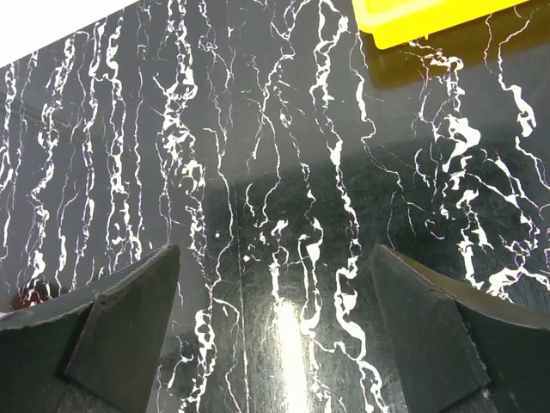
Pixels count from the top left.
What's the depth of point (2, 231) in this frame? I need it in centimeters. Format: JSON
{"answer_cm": 56.9}
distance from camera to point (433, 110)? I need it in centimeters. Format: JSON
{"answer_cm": 34.1}
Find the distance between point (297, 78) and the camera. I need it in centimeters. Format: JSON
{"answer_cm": 40.7}
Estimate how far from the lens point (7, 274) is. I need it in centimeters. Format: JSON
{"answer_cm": 54.2}
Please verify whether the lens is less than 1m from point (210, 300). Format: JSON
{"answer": true}
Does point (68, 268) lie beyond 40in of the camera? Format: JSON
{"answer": false}
